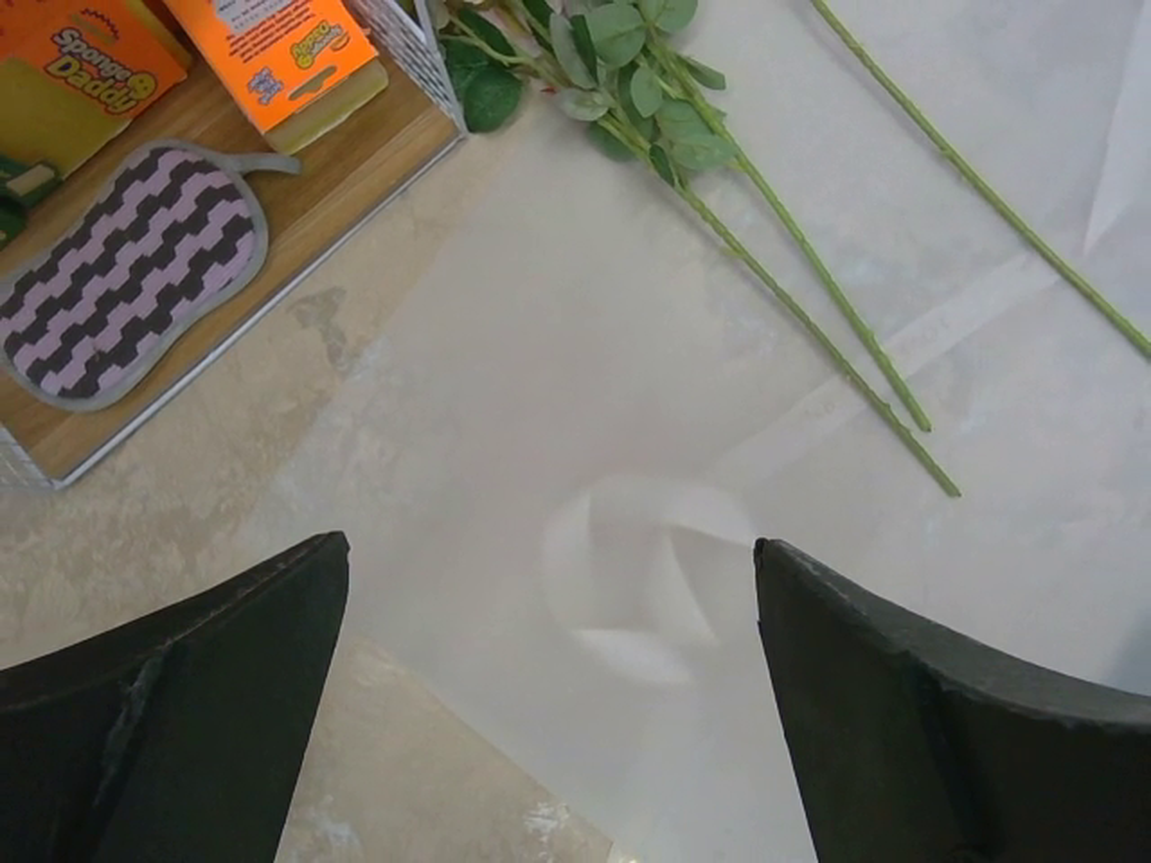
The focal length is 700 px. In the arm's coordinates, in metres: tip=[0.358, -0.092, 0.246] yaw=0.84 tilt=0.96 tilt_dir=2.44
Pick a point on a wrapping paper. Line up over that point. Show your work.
Wrapping paper: at (553, 462)
Going straight down, the gripper lands at: (581, 535)
Error right in the image ~ -0.016 m
Error up in the image ~ 0.038 m
Image right, in the arm's axes = (cos(yaw), sin(yaw)) = (cos(0.84), sin(0.84)) = (0.667, 0.745)
Image up, in the arm's axes = (-sin(yaw), cos(yaw)) = (-0.745, 0.667)
Move = error right * image right + error up * image up = -0.016 * (0.667, 0.745) + 0.038 * (-0.745, 0.667) = (-0.039, 0.013) m
Goal = tip + move = (0.358, -0.092) + (-0.039, 0.013) = (0.319, -0.079) m
Length of the move = sqrt((-0.039)**2 + 0.013**2) = 0.041 m
Lined up to begin with (within 0.02 m)? 0.041 >= 0.02, so no
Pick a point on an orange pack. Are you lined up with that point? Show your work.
Orange pack: at (277, 53)
Going straight down, the gripper lands at: (581, 535)
Error right in the image ~ -0.148 m
Error up in the image ~ 0.234 m
Image right, in the arm's axes = (cos(yaw), sin(yaw)) = (cos(0.84), sin(0.84)) = (0.667, 0.745)
Image up, in the arm's axes = (-sin(yaw), cos(yaw)) = (-0.745, 0.667)
Move = error right * image right + error up * image up = -0.148 * (0.667, 0.745) + 0.234 * (-0.745, 0.667) = (-0.273, 0.046) m
Goal = tip + move = (0.358, -0.092) + (-0.273, 0.046) = (0.085, -0.046) m
Length of the move = sqrt((-0.273)**2 + 0.046**2) = 0.277 m
Lined up (within 0.02 m)? 0.277 >= 0.02, so no
